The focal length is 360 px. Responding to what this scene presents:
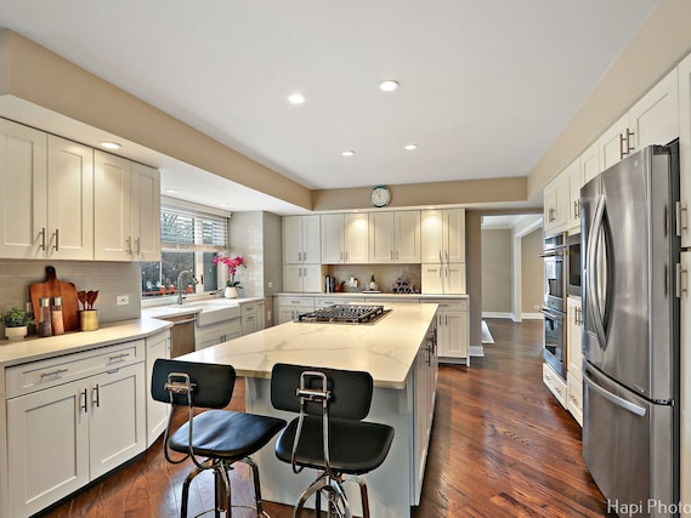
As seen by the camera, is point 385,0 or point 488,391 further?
point 488,391

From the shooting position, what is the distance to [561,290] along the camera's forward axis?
319 cm

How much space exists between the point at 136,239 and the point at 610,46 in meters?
3.42

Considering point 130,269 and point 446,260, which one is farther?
point 446,260

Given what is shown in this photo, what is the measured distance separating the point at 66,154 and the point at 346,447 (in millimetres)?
2481

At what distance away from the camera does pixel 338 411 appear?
1237mm

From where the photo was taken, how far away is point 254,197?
14.1 ft

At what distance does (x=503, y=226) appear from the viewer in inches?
349

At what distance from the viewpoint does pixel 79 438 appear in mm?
2139

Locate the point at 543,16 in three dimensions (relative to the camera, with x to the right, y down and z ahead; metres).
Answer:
(0.93, -1.14, 1.64)

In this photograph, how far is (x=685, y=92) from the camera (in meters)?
1.39

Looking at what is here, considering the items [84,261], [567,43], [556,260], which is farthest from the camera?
[556,260]

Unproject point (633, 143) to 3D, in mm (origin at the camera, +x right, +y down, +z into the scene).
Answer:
(1546, -619, 1848)

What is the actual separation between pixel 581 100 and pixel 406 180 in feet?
8.42

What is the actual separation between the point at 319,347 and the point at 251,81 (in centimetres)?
168

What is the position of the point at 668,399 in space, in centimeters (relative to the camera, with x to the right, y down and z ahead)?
(134, 59, 142)

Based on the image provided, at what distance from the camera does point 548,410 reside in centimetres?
319

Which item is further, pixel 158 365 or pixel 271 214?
pixel 271 214

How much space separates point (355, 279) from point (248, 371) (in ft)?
14.3

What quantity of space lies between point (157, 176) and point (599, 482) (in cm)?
377

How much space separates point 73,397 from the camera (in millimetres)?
2119

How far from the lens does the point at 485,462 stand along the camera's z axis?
2.38 m

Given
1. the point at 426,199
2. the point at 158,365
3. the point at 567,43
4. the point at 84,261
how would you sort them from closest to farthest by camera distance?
the point at 158,365 → the point at 567,43 → the point at 84,261 → the point at 426,199
